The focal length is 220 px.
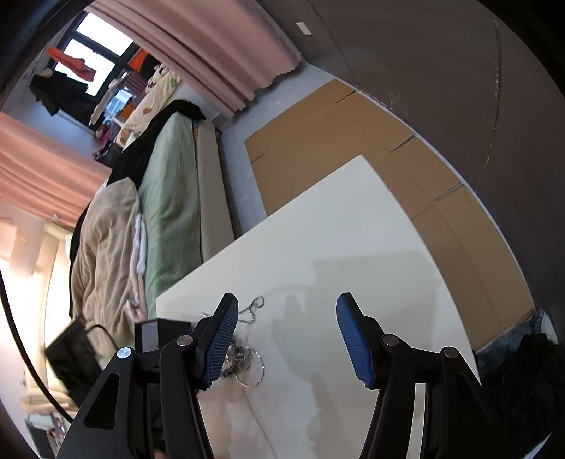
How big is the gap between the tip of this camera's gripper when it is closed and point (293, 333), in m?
0.090

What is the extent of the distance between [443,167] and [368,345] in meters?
0.725

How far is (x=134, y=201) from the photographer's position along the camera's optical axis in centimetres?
59.3

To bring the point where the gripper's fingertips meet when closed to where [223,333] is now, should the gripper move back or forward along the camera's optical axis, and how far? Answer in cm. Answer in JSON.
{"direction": "back", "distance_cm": 4.2}

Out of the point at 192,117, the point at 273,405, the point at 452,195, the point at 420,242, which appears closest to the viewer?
the point at 420,242

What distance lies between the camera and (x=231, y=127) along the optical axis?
1.362 m

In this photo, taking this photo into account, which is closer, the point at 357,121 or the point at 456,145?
the point at 456,145

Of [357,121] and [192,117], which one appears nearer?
[357,121]

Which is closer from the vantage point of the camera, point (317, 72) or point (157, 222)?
point (157, 222)

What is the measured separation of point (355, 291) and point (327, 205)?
0.306 feet

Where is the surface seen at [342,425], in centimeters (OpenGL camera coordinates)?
(5.2, -16.7, -14.3)

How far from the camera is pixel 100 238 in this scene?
0.519 metres

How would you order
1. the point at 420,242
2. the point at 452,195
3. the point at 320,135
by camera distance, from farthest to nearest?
the point at 320,135 > the point at 452,195 > the point at 420,242

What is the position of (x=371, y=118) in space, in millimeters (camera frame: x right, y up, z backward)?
(355, 516, -744)

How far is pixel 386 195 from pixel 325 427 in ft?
0.760

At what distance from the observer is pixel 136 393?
0.155 ft

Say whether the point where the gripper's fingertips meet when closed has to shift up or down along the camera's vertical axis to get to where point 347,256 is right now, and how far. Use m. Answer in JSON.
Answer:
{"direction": "up", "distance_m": 0.024}

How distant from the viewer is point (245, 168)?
1.087 meters

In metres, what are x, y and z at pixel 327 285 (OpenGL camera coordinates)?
(0.039, -0.040, -0.199)

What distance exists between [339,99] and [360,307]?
3.470 feet

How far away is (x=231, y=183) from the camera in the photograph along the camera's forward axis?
3.654 feet

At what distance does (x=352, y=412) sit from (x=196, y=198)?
0.744m

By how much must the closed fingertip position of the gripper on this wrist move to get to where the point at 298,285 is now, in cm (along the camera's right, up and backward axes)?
(1.2, -0.6, -8.8)

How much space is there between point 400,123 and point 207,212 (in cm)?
80.6

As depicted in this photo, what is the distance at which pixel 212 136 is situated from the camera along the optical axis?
1.169m

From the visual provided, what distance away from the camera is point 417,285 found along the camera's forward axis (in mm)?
151

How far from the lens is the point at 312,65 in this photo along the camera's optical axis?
1.128 m
